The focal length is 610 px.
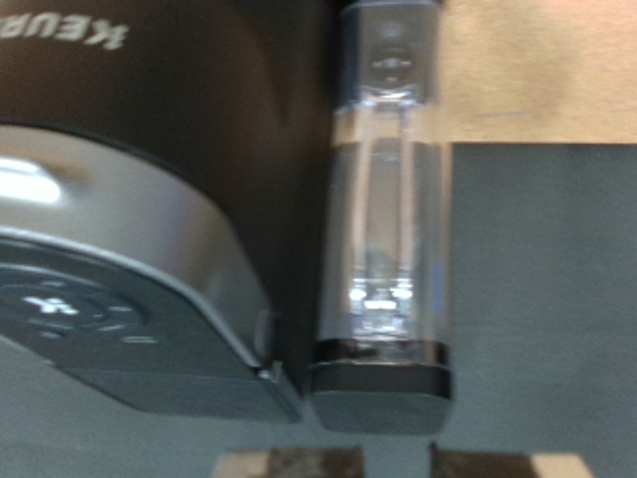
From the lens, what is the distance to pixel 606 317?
20.83 inches

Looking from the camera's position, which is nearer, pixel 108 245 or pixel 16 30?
pixel 108 245

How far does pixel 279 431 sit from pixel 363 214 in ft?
0.90

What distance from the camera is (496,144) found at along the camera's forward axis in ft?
2.02

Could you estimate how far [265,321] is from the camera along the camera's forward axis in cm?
28.9

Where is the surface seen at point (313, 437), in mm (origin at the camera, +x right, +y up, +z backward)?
(-13, -165, -506)

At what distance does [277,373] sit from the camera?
31.2 centimetres

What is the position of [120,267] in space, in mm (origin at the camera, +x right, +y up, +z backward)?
(-63, -9, -184)

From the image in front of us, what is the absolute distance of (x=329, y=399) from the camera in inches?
12.64

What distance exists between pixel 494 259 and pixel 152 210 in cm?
42.7

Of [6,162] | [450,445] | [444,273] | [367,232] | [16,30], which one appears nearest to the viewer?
[6,162]

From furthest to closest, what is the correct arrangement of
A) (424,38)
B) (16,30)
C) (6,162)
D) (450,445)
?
(450,445) > (424,38) > (16,30) > (6,162)

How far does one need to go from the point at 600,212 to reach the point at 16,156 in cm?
52.9

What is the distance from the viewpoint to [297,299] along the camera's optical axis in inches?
13.41

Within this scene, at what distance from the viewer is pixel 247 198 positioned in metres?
0.24

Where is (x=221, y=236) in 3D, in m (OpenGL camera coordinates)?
(-0.038, 0.001, -0.218)

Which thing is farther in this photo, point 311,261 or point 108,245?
point 311,261

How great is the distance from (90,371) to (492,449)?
0.32m

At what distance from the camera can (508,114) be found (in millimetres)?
574

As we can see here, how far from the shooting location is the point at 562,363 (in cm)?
51.5

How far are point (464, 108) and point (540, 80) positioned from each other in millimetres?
71

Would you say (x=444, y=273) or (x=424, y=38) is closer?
(x=444, y=273)

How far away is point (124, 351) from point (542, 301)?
1.267ft
